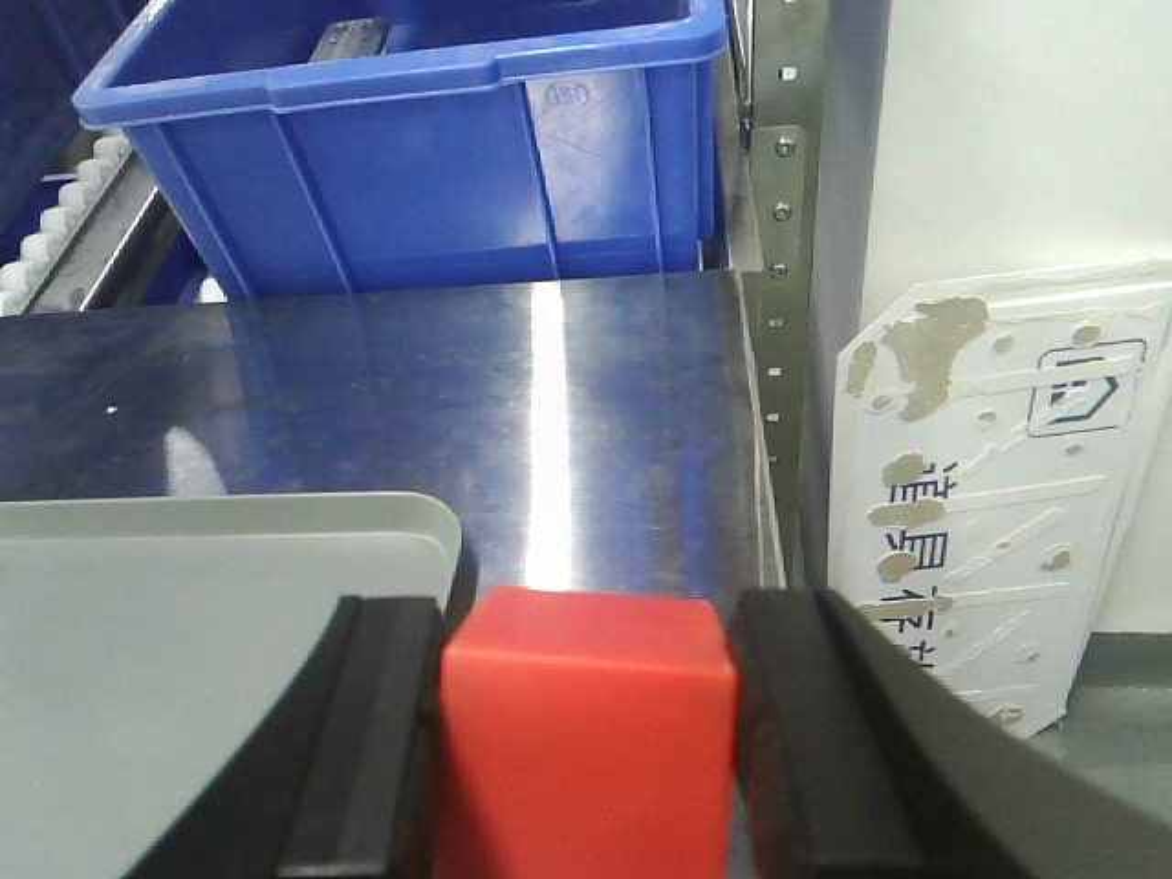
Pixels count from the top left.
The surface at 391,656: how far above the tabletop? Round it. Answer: Approximately 8 inches.
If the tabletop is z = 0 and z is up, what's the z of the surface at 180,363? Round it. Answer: Approximately 0 inches.
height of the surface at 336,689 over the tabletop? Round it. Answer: Approximately 8 inches.
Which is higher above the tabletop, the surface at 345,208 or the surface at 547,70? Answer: The surface at 547,70.
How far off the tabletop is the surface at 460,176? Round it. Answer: Approximately 3 inches.
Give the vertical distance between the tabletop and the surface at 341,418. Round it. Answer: Approximately 0 inches.
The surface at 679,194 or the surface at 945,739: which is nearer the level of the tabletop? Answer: The surface at 679,194.
